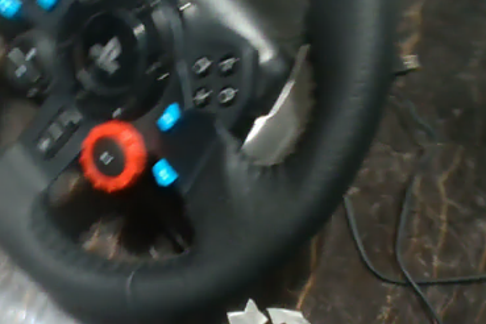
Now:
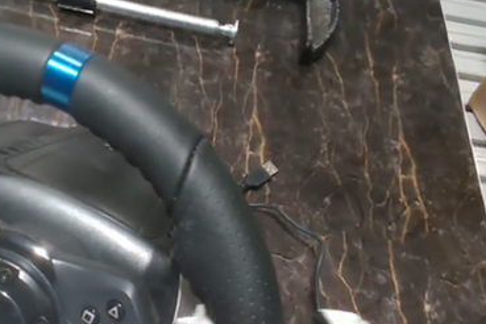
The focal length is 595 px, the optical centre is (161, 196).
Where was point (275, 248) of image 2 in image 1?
[386, 138]
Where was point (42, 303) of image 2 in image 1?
[165, 42]
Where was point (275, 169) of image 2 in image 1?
[417, 64]
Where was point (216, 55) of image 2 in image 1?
out of view
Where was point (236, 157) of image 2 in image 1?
hidden
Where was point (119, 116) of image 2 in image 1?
out of view
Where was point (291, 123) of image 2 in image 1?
[449, 28]
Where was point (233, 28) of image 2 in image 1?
out of view
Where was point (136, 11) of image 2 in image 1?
out of view
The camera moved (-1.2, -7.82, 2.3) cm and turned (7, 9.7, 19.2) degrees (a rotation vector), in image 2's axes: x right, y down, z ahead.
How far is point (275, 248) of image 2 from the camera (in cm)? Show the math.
In image 1: (386, 138)
Lens distortion: small
Corrected for the turn = (386, 138) rotated by (-7, -9.7, -19.2) degrees = (259, 160)
Shift in y = 160 - 248 = -88 px
Pixels from centre = 160 - 196 = -36 px
Depth = (focal length * move down - pixels from centre * move ahead) / shift = (595 * (-7.82) - (-36) * 2.3) / (-88) = (-4652.9 - (-82.8)) / (-88) = -4570.1 / (-88) = 51.9 cm
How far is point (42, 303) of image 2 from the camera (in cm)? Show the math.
In image 1: (165, 42)
Lens distortion: small
Corrected for the turn = (165, 42) rotated by (-7, -9.7, -19.2) degrees = (27, 138)
Shift in y = 138 - 303 = -165 px
Pixels from centre = 138 - 196 = -58 px
Depth = (focal length * move down - pixels from centre * move ahead) / shift = (595 * (-7.82) - (-58) * 2.3) / (-165) = (-4652.9 - (-133.4)) / (-165) = -4519.5 / (-165) = 27.4 cm
